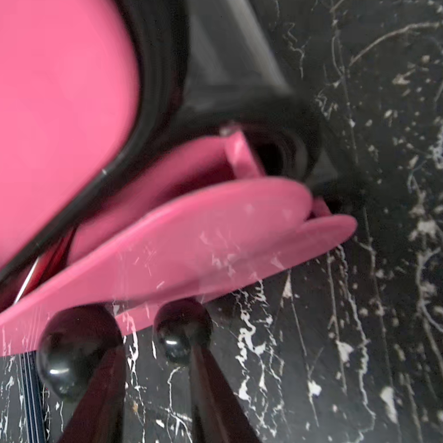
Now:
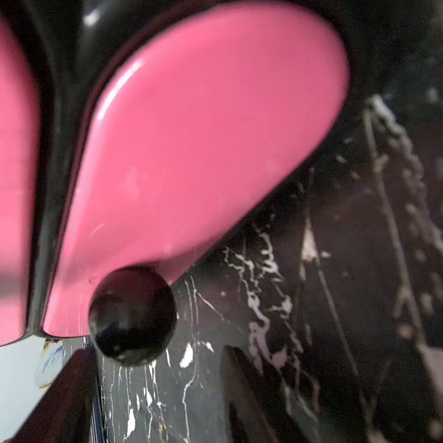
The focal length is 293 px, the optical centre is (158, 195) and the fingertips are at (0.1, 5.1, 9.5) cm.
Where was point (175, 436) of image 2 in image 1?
[154, 409]
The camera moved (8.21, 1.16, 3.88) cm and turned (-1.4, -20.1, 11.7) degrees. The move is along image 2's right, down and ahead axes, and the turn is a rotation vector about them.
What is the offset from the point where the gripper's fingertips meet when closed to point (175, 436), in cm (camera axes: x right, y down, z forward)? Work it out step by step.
Match in image 1: (154, 409)
Lens distortion: small
Corrected for the turn = (154, 409) rotated by (1.4, 20.1, -11.7) degrees = (307, 401)
Parallax in x = 307 - 175 = 132 px
Pixels from centre = 307 - 158 = 149 px
Depth = (focal length * move right - pixels from centre * move ahead) / parallax = (293 * 8.21 - 149 * 3.88) / 132 = (2405.53 - 578.12) / 132 = 1827.41 / 132 = 13.8 cm
Right of the camera ~ 0.8 cm
Down from the camera ~ 10.6 cm
From the fingertips = (right, down, depth) - fingertips = (0.8, 10.6, 13.8) - (0.1, 5.1, 9.5) = (0.7, 5.5, 4.3) cm
If I closed now, would that point be between the fingertips? no
